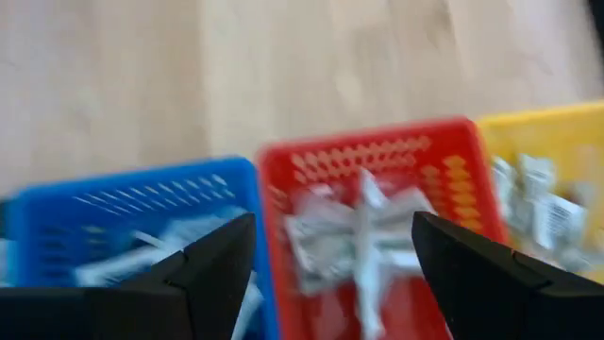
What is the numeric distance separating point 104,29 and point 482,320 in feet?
0.894

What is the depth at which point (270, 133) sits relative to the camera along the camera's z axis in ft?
0.686

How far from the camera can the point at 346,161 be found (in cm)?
17.4

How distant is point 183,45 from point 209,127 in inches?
2.56

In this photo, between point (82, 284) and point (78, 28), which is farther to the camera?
point (78, 28)

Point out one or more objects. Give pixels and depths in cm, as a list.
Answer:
- red bin [377,156]: 17.6 cm

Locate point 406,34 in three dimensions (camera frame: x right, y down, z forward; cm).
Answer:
(7.8, -10.4, 22.8)

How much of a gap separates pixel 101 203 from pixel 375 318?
15.6 cm

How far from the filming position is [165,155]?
20.3 centimetres

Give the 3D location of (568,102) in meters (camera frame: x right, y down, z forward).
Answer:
(0.196, -0.052, 0.223)

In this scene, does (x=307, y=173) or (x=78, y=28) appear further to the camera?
(x=78, y=28)

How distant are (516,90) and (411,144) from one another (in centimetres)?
12.1

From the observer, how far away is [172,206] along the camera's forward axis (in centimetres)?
18.7

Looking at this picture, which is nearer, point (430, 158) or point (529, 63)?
point (430, 158)

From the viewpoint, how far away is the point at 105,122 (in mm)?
205

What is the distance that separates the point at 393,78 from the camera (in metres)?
0.221

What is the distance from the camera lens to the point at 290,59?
22.0 cm

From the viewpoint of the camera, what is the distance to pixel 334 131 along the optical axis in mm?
212
